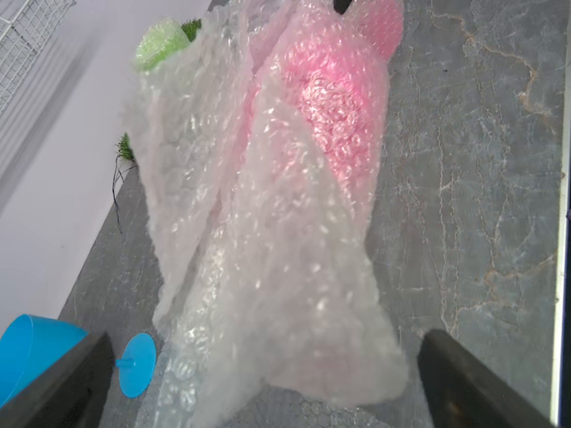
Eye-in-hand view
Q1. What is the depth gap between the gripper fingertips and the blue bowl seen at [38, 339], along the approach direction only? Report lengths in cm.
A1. I'd say 15.7 cm.

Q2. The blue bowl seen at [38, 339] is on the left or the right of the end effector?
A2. For the blue bowl seen at [38, 339], it's left.

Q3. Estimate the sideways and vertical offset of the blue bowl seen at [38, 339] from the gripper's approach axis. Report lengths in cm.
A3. Shift 23.0 cm to the left and 20.7 cm down.

